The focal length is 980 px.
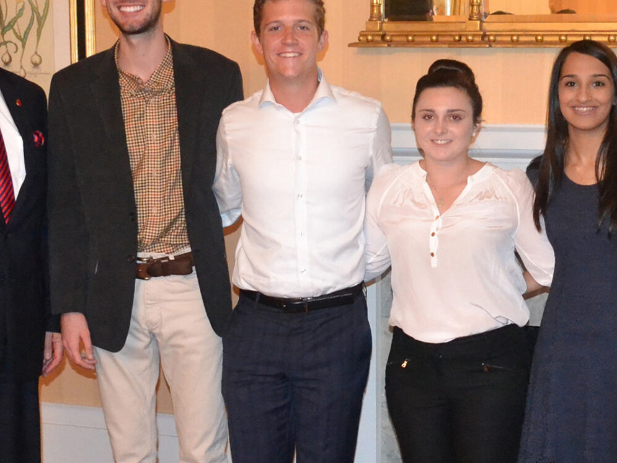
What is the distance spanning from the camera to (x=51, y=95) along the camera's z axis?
277 centimetres

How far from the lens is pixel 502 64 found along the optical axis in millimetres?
3188

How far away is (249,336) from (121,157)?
0.59m

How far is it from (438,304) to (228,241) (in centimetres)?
145

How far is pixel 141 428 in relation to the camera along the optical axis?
2.78m

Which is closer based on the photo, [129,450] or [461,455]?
[461,455]

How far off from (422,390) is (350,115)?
29.2 inches

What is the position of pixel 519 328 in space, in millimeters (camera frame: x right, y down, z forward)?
(532, 244, 2443)

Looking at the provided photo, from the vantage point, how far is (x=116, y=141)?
8.76 feet

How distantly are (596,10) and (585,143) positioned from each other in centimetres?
74

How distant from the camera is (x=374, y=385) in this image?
331 centimetres

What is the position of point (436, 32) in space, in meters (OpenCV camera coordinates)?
(0.42, -0.65, 3.20)

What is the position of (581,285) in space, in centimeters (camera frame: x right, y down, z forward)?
(67, 13, 238)

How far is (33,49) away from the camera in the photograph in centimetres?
390

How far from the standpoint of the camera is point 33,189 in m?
2.68

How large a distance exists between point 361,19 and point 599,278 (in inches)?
54.9

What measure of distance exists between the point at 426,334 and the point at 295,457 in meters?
0.67

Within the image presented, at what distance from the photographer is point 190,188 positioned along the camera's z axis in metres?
2.66

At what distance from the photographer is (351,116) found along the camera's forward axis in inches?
102
